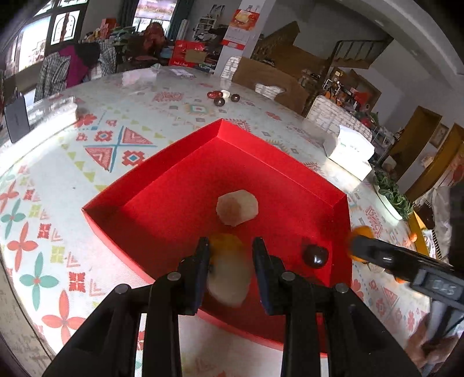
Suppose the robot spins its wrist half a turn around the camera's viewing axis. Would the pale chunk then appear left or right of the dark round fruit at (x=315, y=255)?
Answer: Right
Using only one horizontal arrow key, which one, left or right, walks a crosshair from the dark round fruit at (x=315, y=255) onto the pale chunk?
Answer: Left
